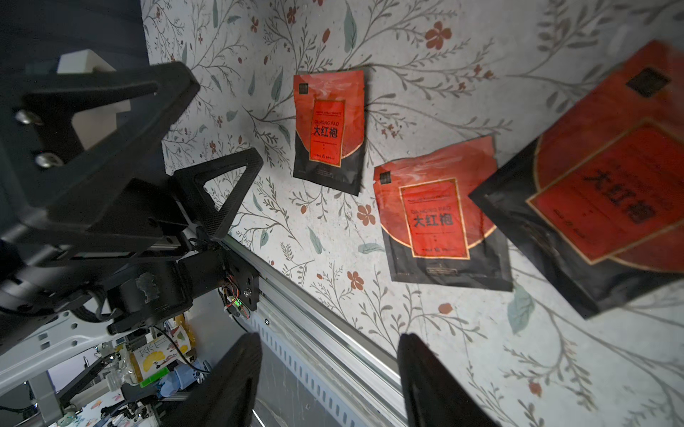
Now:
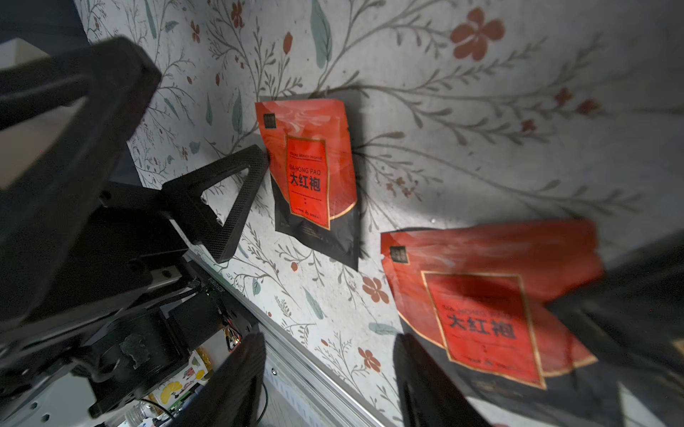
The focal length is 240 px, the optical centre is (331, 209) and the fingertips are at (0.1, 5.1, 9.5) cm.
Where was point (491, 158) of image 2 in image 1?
[443, 107]
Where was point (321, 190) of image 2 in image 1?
[337, 137]
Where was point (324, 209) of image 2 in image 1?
[337, 151]
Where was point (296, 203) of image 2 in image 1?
[315, 150]
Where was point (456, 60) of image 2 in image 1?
[427, 49]
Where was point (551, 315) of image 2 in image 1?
[472, 202]
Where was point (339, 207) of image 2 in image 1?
[350, 148]
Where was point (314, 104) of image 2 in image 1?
[340, 75]
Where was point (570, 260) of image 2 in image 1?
[481, 164]
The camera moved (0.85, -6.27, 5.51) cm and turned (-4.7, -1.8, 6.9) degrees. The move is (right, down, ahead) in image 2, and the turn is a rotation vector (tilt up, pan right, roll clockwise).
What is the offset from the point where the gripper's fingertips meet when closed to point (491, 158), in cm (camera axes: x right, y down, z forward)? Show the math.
In image 1: (443, 107)
Lens distortion: small, but non-square pixels can throw off triangulation
Depth by eye ≈ 8.6 cm
Right of the camera = (x - centre x) · depth / focal length = (491 - 331) · 8.6 / 240 = 5.7 cm
Down from the camera = (y - centre y) · depth / focal length = (158 - 209) · 8.6 / 240 = -1.8 cm
From the fingertips = (right, down, depth) - fingertips = (5.7, -1.8, 8.6) - (0.1, 5.1, 9.5) = (5.6, -6.9, -0.9) cm
Would closing now pinch that exact spot? no
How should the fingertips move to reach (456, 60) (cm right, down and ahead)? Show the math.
In image 1: (427, 49)
Lens distortion: small, but non-square pixels can throw off triangulation
Depth by eye ≈ 8.3 cm
Right of the camera ≈ 4.4 cm
Down from the camera ≈ -4.8 cm
From the fingertips = (right, down, depth) - fingertips = (4.4, -4.8, 8.3) - (0.1, 5.1, 9.5) = (4.3, -9.9, -1.2) cm
Would closing now pinch that exact spot? no
